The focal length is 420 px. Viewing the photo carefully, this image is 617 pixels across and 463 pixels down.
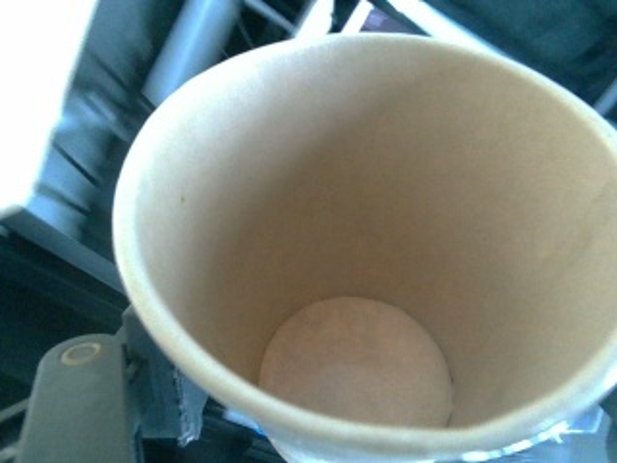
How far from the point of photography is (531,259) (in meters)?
0.090

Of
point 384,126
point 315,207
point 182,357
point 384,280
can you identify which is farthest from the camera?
point 384,280

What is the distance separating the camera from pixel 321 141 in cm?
10.7

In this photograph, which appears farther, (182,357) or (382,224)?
(382,224)

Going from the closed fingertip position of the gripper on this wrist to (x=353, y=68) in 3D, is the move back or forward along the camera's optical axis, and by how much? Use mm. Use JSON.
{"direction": "back", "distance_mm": 19}

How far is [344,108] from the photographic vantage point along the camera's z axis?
0.099 meters

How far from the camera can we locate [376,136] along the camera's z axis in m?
0.107

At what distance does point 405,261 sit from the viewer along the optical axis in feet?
0.483

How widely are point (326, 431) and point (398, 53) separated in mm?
78

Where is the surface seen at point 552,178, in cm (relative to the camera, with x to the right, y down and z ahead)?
(4.9, -1.1, 8.2)

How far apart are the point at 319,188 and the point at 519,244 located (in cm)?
5.6

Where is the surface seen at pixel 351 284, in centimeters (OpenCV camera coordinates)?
(1.7, 2.1, 16.6)

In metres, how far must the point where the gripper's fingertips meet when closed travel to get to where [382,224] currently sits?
0.031

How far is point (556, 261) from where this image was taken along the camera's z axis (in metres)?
0.083

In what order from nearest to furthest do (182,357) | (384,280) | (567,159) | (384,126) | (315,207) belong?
1. (182,357)
2. (567,159)
3. (384,126)
4. (315,207)
5. (384,280)

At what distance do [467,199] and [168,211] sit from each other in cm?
7.2

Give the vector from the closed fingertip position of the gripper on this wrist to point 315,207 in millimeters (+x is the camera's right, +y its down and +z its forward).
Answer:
(-9, -16, 18)

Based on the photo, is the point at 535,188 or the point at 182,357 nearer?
the point at 182,357

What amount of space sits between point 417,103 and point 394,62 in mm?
11

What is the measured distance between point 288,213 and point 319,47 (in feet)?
0.160

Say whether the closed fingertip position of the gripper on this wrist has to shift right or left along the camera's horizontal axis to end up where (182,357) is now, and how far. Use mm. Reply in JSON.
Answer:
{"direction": "left", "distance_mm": 26}

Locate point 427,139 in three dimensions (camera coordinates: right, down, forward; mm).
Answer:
(29, -22, 102)

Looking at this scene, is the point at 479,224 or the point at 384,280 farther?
the point at 384,280

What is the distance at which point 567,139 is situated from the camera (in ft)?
0.254

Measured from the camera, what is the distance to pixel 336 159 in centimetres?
11.5

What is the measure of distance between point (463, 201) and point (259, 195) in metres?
0.052

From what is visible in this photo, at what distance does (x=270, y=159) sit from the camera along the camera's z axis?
10.1 centimetres
